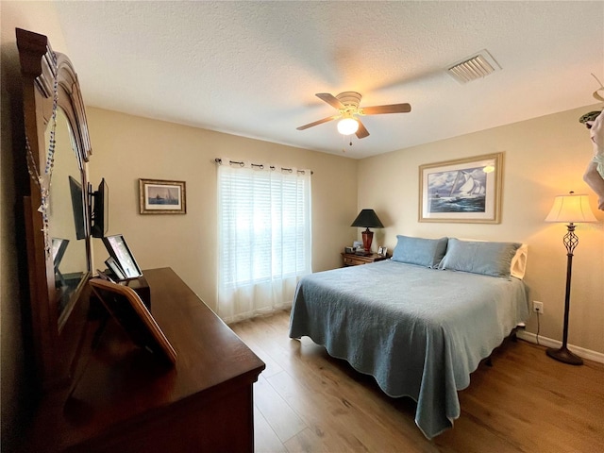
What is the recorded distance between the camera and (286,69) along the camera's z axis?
171 centimetres

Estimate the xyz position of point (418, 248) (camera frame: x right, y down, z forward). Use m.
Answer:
(1.50, 0.29, 3.22)

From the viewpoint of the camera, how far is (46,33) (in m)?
1.04

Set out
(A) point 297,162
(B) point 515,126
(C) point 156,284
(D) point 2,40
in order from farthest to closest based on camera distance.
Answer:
(A) point 297,162
(B) point 515,126
(C) point 156,284
(D) point 2,40

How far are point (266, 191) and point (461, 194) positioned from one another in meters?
2.52

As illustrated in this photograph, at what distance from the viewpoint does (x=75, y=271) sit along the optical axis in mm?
1012

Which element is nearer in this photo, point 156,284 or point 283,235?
point 156,284

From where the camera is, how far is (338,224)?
425 centimetres

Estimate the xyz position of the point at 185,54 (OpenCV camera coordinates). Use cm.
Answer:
(-73, -108, 156)

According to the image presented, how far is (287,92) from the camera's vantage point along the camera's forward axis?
6.71 feet

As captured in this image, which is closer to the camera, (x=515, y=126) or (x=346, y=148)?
(x=515, y=126)

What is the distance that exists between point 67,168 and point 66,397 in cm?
81

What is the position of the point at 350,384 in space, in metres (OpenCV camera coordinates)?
(0.39, 1.28, 2.02)

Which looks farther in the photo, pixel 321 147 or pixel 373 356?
pixel 321 147

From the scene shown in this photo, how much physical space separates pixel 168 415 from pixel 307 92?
7.01ft

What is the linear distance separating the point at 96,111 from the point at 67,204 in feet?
6.58

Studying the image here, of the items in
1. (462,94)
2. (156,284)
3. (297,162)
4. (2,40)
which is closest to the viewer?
(2,40)

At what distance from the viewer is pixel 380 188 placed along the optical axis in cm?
414

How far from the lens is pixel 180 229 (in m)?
2.80

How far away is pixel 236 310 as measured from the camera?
3205 mm

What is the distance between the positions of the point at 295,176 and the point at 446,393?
288 centimetres

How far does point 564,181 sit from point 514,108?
0.89m

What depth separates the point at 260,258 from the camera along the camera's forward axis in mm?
3340
